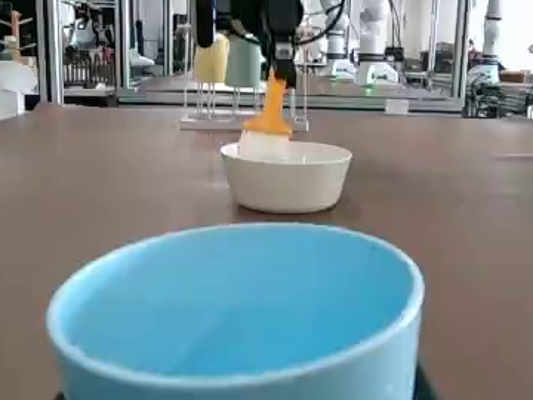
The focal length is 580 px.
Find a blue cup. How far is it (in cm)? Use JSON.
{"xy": [237, 359], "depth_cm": 14.6}
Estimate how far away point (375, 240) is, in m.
0.131
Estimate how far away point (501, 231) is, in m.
0.463
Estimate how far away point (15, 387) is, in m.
0.228
